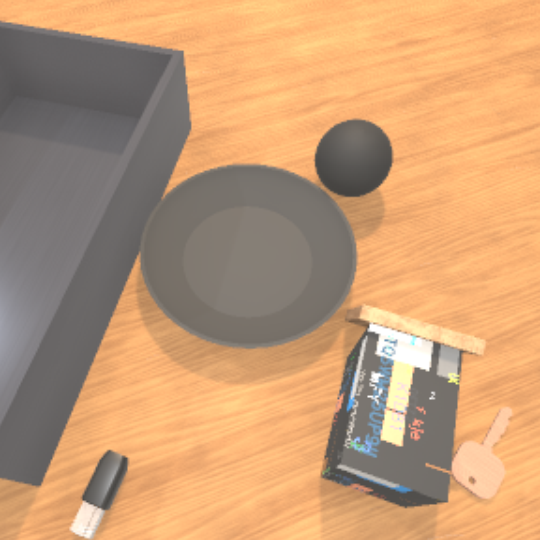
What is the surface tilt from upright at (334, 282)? 55°
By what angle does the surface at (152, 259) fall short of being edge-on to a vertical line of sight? 55°
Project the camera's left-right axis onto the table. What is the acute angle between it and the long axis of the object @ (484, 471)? 53°
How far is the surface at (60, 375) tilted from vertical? 0°
